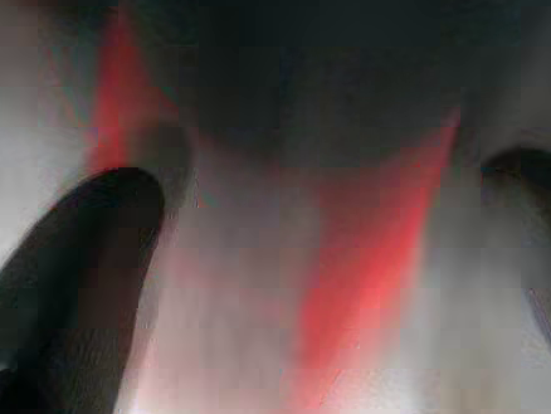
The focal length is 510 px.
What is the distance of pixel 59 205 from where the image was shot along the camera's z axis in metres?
0.07

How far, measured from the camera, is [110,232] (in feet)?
0.25

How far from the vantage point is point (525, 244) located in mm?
89

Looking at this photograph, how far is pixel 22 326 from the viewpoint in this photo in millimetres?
59

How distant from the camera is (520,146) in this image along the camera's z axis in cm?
9.6

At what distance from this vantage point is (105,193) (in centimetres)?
8.5

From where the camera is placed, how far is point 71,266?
0.219ft

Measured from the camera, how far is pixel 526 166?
0.09m
